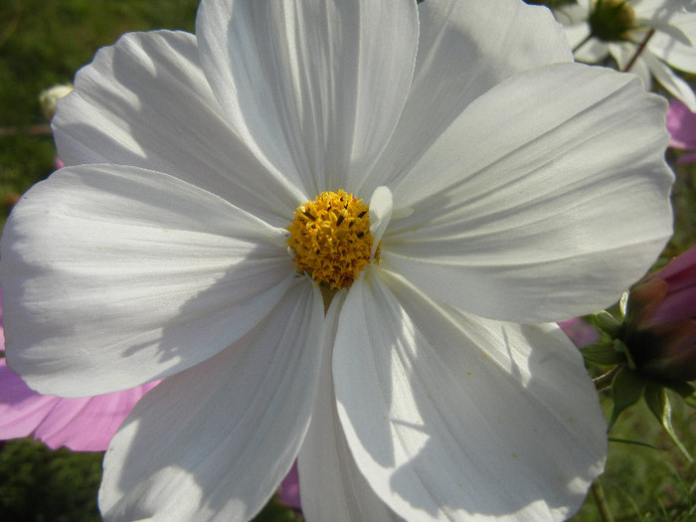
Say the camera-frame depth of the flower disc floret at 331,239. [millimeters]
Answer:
approximately 141 mm
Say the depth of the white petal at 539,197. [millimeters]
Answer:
approximately 129 mm
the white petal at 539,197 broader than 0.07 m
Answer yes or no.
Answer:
no
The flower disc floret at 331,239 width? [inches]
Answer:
approximately 0.5 in
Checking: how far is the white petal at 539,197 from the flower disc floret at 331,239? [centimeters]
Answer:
approximately 3.0 cm
